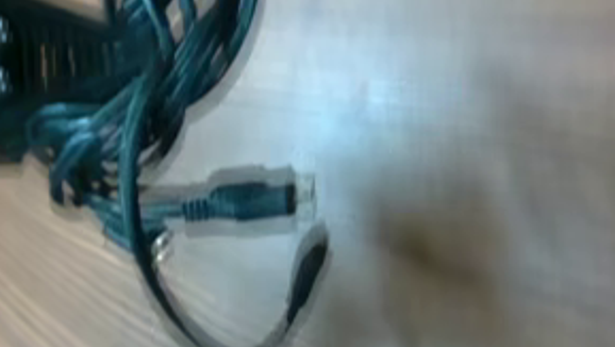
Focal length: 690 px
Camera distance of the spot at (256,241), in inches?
about 16.4 inches
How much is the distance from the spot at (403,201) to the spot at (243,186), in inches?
about 6.3 inches
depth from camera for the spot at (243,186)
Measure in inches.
about 8.8 inches
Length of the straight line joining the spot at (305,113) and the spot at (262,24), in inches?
about 3.4 inches
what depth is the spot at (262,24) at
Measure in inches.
about 18.7 inches
